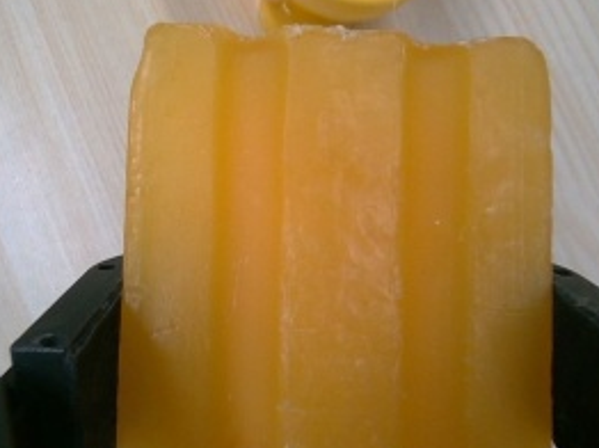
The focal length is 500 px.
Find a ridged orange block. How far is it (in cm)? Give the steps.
Location: (334, 364)
Edges: (126, 272), (549, 272)
Span in pixels = 549 − 126 = 423 px
Physical span ≈ 6.3 cm
Distance = focal length × physical span ÷ span in pixels = 500 × 6.3 ÷ 423 = 7.4 cm
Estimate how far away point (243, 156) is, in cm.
7.5
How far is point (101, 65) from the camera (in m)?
0.183
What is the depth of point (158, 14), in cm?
18.6
